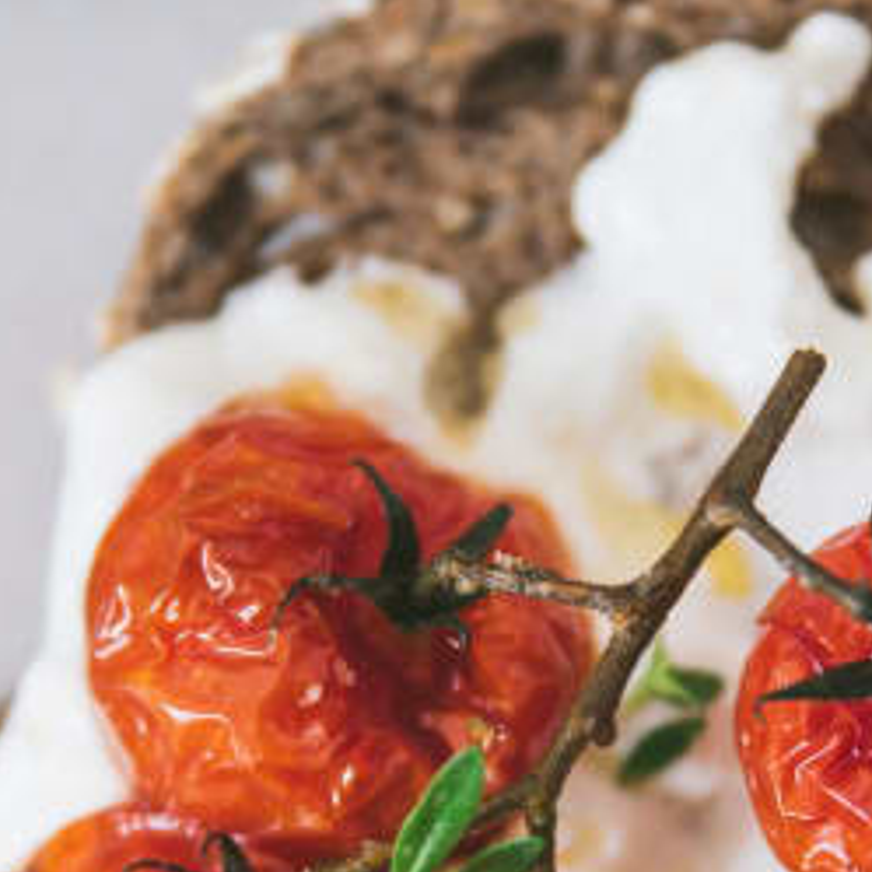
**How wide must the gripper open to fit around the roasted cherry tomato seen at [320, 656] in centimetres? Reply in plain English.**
The real width of the roasted cherry tomato seen at [320, 656] is roughly 2.8 cm.

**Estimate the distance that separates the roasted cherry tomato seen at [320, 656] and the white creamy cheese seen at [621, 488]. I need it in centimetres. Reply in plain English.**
The white creamy cheese seen at [621, 488] lies at a distance from the roasted cherry tomato seen at [320, 656] of about 3.3 cm.

